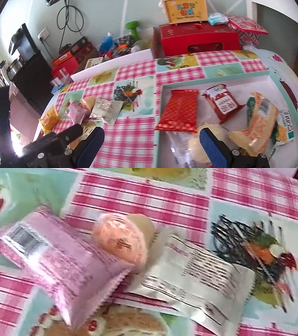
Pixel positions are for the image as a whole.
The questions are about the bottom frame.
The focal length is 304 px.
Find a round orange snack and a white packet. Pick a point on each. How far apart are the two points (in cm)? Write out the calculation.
Round orange snack: pixel (120, 239), depth ≈ 21.7 cm
White packet: pixel (199, 281), depth ≈ 21.6 cm
Offset in the image plane ≈ 6.4 cm
Depth offset = 21.7 - 21.6 = 0.1 cm
Distance = √(offset in the image plane² + depth offset²) = √(6.4² + 0.1²) = 6.4 cm
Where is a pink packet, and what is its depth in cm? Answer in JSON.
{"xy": [65, 262], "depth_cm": 19.2}
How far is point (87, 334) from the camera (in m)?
0.200
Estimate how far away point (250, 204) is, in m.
0.289
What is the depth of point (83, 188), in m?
0.270
